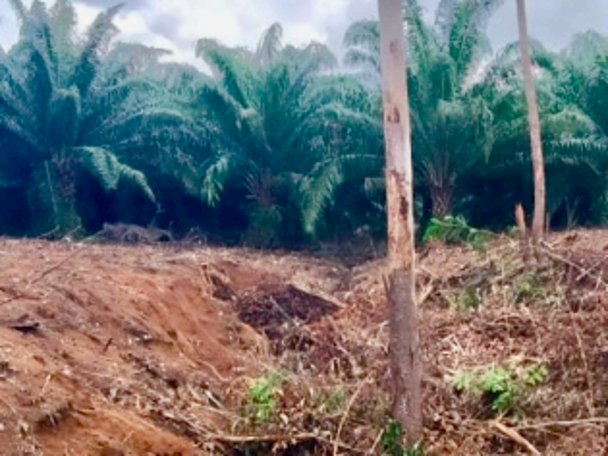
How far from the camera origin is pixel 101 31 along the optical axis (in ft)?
59.1

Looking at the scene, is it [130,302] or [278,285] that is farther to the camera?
[278,285]

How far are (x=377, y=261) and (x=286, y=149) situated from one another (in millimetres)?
3425

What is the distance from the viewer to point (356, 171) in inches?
680

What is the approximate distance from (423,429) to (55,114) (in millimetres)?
11835

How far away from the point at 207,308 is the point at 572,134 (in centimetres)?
737

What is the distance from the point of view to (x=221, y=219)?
19.2 meters

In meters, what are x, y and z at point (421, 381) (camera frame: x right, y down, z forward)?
(0.95, 1.23, 8.13)

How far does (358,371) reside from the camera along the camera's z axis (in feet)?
29.9

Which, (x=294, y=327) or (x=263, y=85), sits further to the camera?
(x=263, y=85)

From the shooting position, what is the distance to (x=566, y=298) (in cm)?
1013

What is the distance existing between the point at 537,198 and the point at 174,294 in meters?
4.47

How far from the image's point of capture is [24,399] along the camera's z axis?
7.00 meters

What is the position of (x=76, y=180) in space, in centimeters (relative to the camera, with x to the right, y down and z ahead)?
(-393, -80, 1840)

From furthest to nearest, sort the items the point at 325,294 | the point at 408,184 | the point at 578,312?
the point at 325,294 > the point at 578,312 > the point at 408,184

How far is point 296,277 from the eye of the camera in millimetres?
13614

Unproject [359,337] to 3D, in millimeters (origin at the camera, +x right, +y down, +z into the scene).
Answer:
(560, 1085, 10138)

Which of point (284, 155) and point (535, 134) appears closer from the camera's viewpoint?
point (535, 134)

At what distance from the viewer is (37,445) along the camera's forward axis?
663 centimetres

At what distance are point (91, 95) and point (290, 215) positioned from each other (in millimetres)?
3905

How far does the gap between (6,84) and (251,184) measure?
4347 millimetres

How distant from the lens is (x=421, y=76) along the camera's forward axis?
1600 centimetres

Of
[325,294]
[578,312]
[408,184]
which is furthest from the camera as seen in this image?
[325,294]
